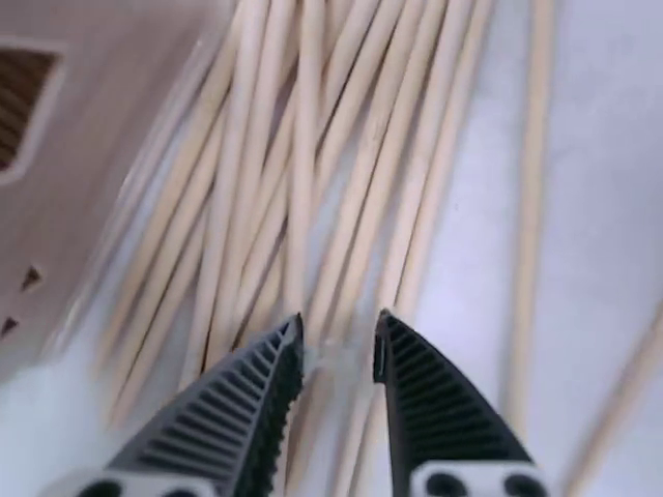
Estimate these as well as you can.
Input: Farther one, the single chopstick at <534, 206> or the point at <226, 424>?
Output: single chopstick at <534, 206>
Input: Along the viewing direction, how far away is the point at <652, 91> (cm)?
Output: 11.6
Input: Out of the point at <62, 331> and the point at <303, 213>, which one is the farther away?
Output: point at <62, 331>
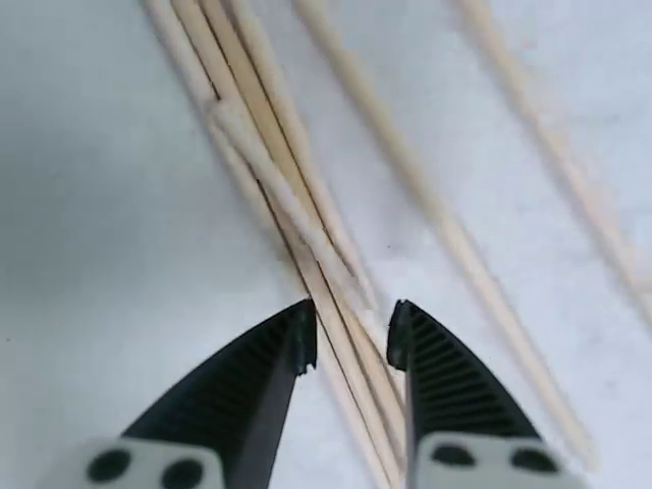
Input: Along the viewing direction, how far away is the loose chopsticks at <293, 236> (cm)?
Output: 14.9
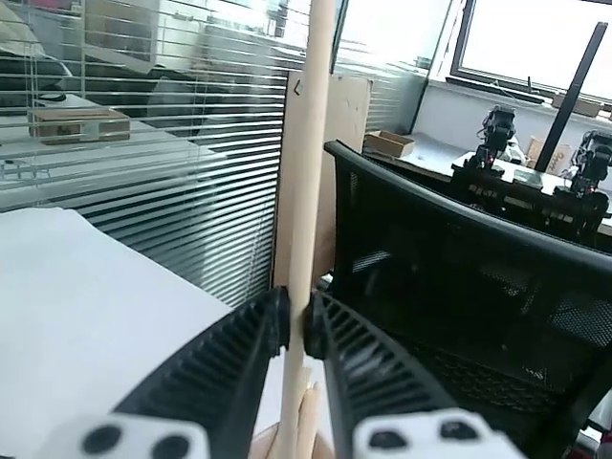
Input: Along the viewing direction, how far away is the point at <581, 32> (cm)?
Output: 161.6
